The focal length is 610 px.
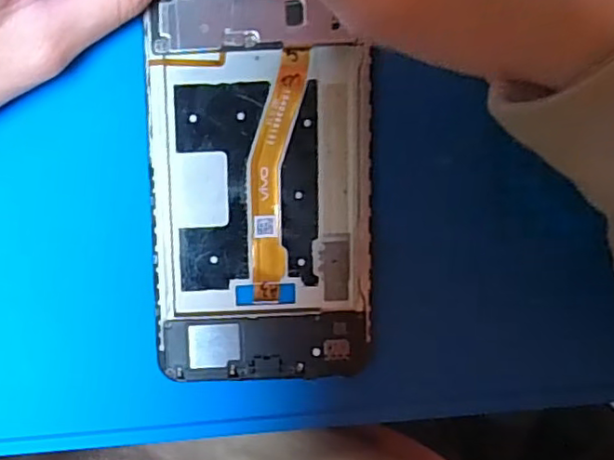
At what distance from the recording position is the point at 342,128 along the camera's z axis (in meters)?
0.208

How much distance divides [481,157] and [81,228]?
0.441 feet

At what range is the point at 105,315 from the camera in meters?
0.201

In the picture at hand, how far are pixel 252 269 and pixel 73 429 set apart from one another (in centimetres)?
8.4

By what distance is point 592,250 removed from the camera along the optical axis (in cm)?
22.0

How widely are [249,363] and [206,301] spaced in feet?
0.082

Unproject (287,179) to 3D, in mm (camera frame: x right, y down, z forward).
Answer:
(-8, -16, 204)

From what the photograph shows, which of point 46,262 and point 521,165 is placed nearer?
point 46,262

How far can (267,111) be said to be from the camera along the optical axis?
7.92 inches

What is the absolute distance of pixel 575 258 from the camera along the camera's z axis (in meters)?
0.222

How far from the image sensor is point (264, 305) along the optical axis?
204 mm

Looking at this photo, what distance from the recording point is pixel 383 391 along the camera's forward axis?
220 mm

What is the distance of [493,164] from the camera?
222 millimetres

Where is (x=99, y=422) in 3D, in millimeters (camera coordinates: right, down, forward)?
(-72, 67, 197)

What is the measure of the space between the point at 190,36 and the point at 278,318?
0.094 metres

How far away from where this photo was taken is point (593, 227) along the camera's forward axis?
21.9 cm

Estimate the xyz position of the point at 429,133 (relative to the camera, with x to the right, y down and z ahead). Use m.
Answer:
(0.036, -0.031, 0.218)

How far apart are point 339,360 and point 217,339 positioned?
41mm

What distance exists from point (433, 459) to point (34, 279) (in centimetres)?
35.5
